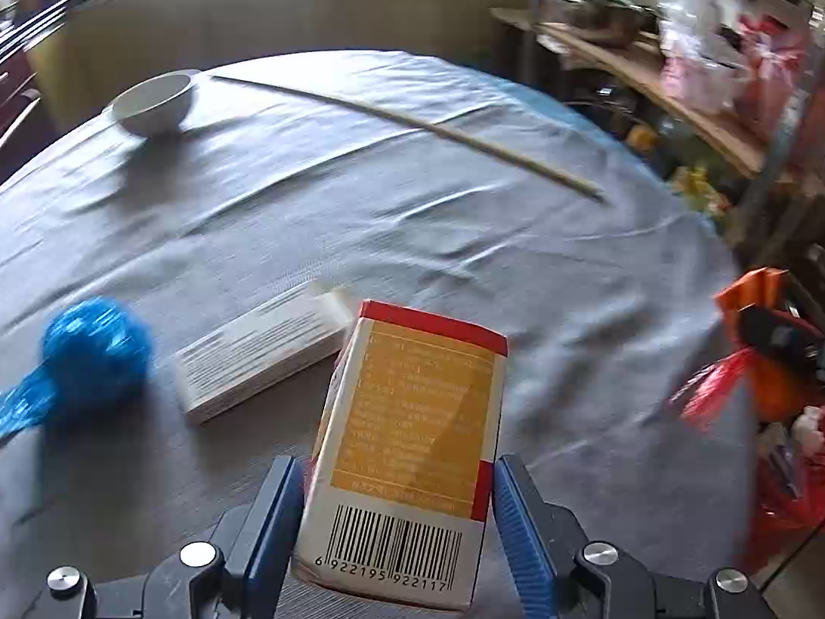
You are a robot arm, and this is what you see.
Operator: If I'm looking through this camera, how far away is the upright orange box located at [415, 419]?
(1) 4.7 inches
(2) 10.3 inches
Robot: (1)
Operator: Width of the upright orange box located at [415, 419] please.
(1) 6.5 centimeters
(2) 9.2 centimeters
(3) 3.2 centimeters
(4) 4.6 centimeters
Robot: (4)
